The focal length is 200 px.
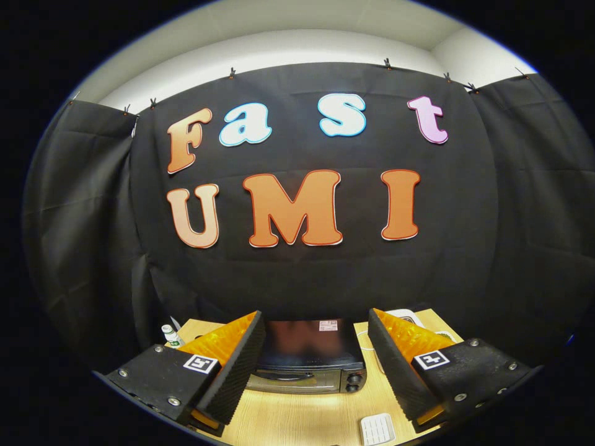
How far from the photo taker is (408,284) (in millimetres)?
708

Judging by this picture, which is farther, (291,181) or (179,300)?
(179,300)

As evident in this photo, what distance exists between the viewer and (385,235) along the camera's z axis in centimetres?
69.7

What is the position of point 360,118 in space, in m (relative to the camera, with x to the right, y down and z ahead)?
(0.233, -0.468, 0.661)

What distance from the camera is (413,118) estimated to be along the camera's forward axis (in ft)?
2.096

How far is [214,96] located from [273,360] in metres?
1.115

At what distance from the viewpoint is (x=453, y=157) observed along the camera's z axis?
639 mm

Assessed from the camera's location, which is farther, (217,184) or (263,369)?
(217,184)

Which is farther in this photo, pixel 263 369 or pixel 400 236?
pixel 400 236

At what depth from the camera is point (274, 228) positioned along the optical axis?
0.731 metres

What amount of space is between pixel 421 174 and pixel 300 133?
0.494 metres

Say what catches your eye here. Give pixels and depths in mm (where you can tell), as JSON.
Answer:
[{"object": "small white bottle", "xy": [171, 335], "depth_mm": 418}, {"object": "toaster oven", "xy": [310, 362], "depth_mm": 317}, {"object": "light wooden tabletop", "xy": [313, 418]}]

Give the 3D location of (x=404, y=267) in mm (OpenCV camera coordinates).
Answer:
(419, 201, 702)

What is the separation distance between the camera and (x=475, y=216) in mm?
647

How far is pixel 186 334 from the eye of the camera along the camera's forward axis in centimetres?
64.0

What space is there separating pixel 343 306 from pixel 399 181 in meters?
0.607

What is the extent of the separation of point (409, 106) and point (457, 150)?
30.6 centimetres

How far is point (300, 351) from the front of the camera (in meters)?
0.361
